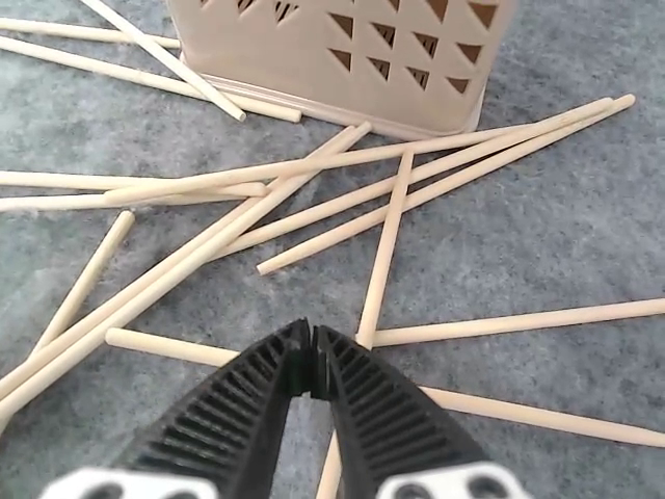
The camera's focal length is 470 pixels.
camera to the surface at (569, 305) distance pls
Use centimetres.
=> Its depth is about 18 cm.
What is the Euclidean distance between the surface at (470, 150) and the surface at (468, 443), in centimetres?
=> ~15 cm
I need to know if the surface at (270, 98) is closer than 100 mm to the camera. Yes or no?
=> no
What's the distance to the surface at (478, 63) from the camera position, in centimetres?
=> Around 18 cm.
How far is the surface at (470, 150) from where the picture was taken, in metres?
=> About 0.21 m from the camera.
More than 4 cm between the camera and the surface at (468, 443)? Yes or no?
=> yes
